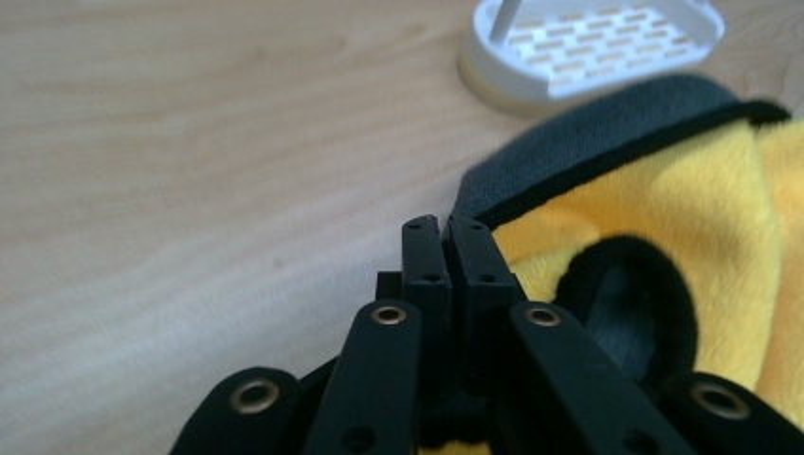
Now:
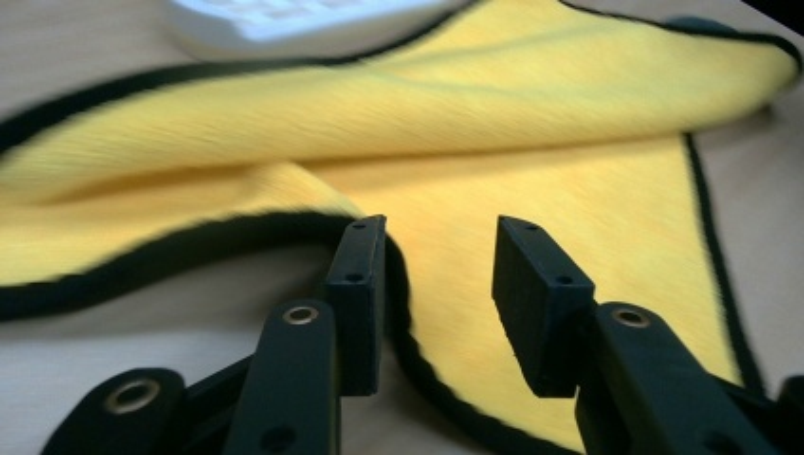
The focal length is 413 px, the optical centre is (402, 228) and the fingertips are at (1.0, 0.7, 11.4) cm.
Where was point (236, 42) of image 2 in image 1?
[538, 98]
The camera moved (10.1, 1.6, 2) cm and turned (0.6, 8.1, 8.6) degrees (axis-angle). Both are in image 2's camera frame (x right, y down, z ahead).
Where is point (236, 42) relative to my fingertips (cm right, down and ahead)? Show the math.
In image 1: (538, 98)
Lens distortion: small
Corrected for the turn = (538, 98) rotated by (-0.6, -8.1, -8.6) degrees = (456, 93)
Shift in x = 456 - 236 = 220 px
Pixels from centre = 456 - 402 = 54 px
Depth = (focal length × move right - pixels from centre × move ahead) / shift = (413 × 10.1 - 54 × 2) / 220 = (4171.3 - 108) / 220 = 4063.3 / 220 = 18.5 cm
Right of the camera = (x - centre x) × depth / focal length = (236 - 402) × 18.5 / 413 = -7.4 cm
Down from the camera = (y - centre y) × depth / focal length = (42 - 228) × 18.5 / 413 = -8.3 cm
From the fingertips = (right, down, depth) - fingertips = (-7.4, -8.3, 18.5) - (1.0, 0.7, 11.4) = (-8.4, -9.0, 7.1) cm
Between the fingers? no
